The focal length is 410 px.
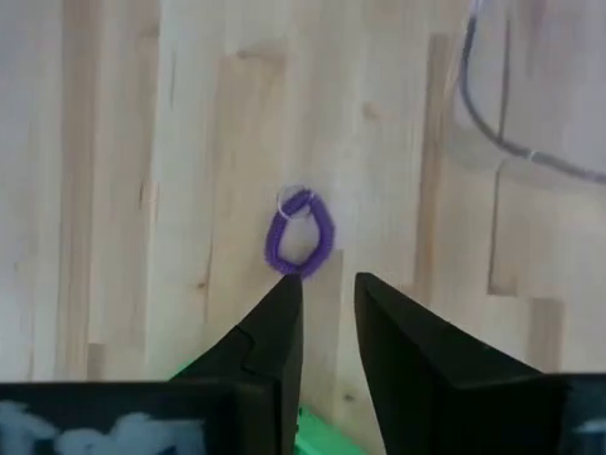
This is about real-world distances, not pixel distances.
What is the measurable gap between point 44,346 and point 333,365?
0.209 m

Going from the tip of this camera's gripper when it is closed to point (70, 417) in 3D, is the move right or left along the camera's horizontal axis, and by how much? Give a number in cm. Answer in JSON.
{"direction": "left", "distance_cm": 2.9}

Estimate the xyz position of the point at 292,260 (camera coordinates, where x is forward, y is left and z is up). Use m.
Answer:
(0.263, 0.007, -0.021)

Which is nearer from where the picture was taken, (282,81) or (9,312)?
(282,81)

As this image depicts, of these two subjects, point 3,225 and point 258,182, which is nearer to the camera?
point 258,182

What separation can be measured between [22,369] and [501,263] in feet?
1.114

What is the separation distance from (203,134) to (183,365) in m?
0.157

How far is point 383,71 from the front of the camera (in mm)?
254

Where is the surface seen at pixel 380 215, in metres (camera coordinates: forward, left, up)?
(0.255, -0.048, 0.008)

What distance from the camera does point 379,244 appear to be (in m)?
0.256

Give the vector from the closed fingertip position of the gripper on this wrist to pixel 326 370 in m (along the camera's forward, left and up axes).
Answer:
(0.152, -0.006, -0.074)

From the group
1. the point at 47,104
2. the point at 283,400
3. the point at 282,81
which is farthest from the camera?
the point at 47,104

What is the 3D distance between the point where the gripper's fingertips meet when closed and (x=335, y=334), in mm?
160

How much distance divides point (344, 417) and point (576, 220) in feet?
0.603

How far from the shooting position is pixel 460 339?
7.1 centimetres

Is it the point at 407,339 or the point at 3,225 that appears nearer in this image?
the point at 407,339

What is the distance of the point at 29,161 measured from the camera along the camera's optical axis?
0.959 ft

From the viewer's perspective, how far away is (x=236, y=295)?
270 mm

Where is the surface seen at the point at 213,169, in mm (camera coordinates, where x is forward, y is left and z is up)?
(271, 59, 38)

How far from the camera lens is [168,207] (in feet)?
0.907

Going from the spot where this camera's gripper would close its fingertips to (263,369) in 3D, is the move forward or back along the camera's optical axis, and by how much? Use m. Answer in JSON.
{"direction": "back", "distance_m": 0.049}

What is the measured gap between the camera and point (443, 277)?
0.822 ft

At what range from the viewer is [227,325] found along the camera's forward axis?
27.1 cm

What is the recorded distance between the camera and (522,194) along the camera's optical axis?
24.3 centimetres

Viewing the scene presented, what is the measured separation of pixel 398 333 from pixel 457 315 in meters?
0.191

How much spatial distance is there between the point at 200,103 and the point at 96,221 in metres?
0.111

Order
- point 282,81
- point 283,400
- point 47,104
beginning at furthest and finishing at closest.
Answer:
point 47,104
point 282,81
point 283,400
